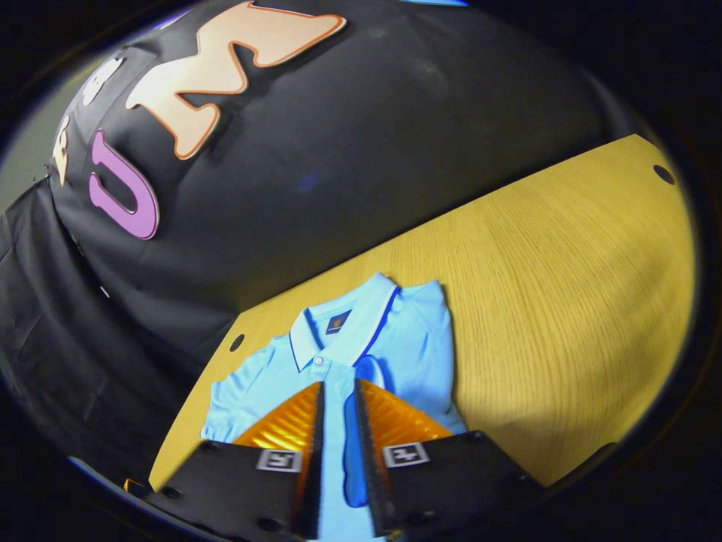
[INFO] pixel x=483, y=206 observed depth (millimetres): 285
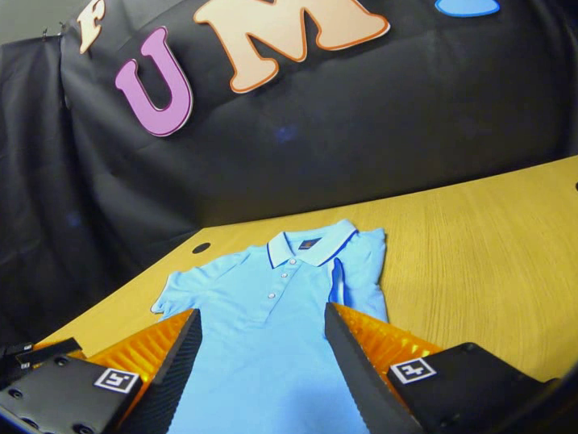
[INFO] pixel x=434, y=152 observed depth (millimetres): 422
